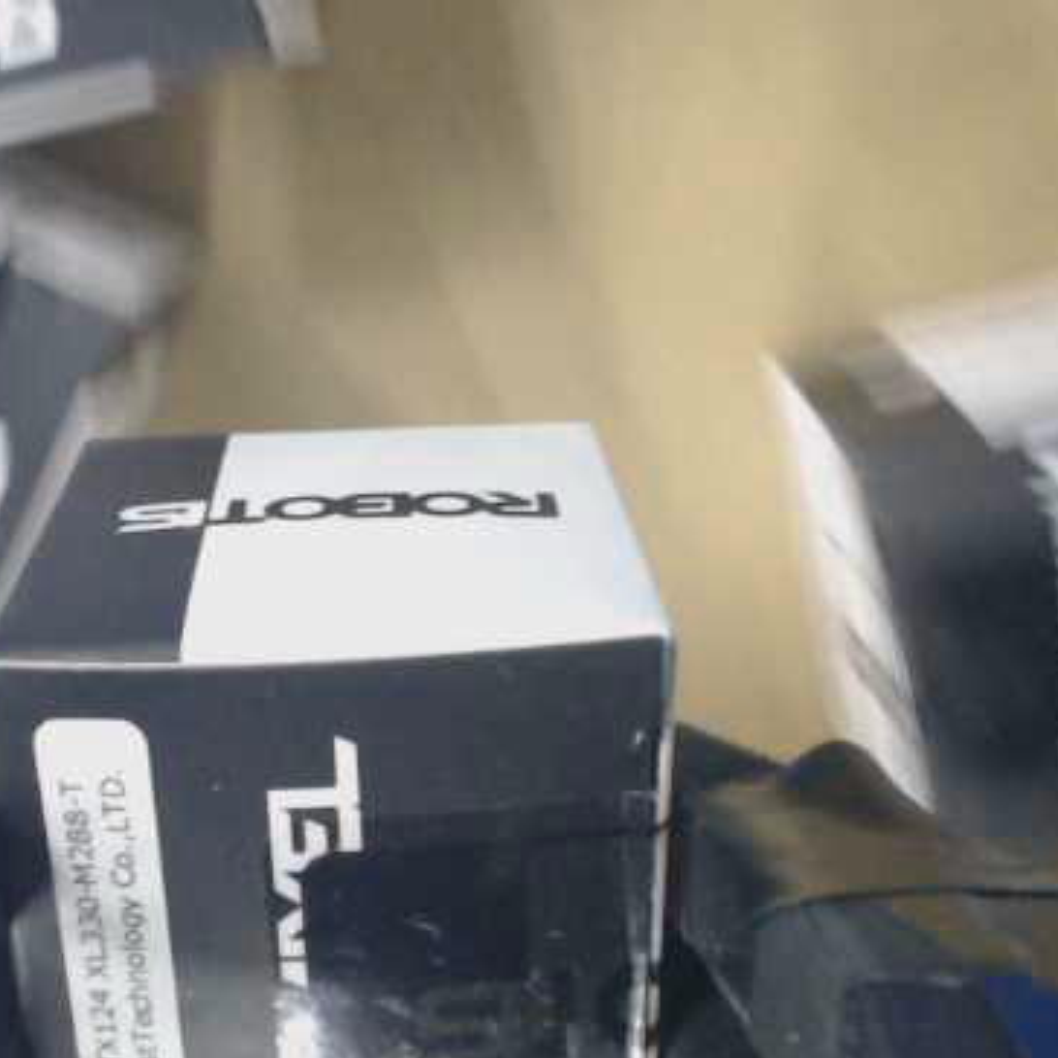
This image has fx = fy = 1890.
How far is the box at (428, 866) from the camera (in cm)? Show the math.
Real size ≈ 4.3 cm
Edge pixels: (10, 866), (661, 866)
Apparent size = 661 − 10 = 651 px
Depth = focal length × real size / apparent size = 1890 × 4.3 / 651 = 12.5 cm
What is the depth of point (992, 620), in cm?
21.8
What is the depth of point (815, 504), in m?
0.24
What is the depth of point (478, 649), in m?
0.12
